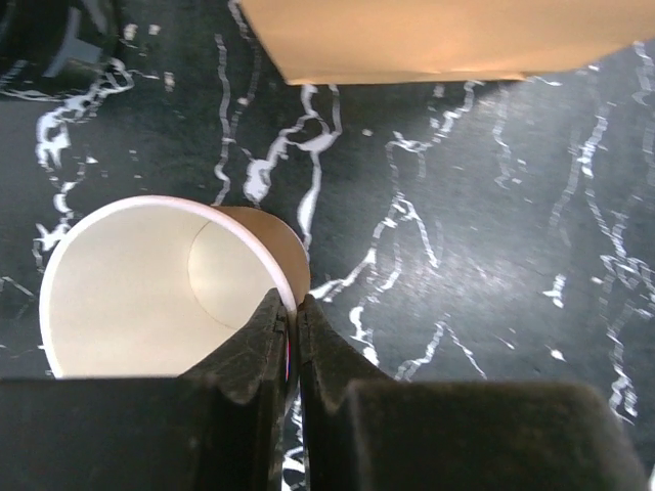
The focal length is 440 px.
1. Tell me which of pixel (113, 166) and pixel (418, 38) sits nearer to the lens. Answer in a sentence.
Pixel (418, 38) is nearer the lens.
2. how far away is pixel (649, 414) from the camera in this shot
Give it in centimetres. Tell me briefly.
24.3 centimetres, roughly.
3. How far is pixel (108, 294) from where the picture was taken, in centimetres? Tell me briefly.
About 15.9 centimetres.
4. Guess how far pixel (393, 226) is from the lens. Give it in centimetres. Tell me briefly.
22.3 centimetres or so.
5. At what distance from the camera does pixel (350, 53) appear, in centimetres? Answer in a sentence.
The depth is 14.6 centimetres.
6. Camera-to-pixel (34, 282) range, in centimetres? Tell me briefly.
22.8 centimetres.
